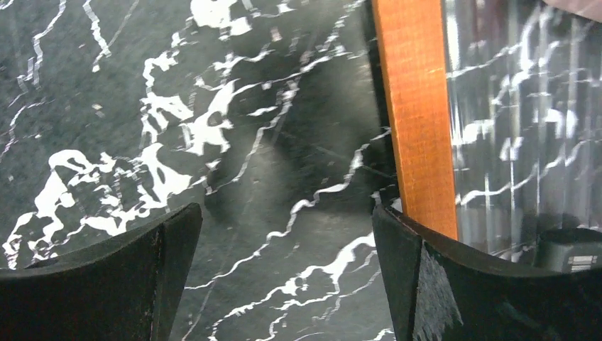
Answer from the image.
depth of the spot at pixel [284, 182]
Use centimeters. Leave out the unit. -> 15.2
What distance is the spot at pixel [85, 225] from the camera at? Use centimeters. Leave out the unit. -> 17.2
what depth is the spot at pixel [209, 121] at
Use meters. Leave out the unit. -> 0.143
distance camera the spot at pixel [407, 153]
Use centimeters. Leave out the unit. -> 11.9
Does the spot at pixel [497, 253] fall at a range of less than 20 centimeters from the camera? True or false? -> True
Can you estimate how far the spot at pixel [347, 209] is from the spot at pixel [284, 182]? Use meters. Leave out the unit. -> 0.034
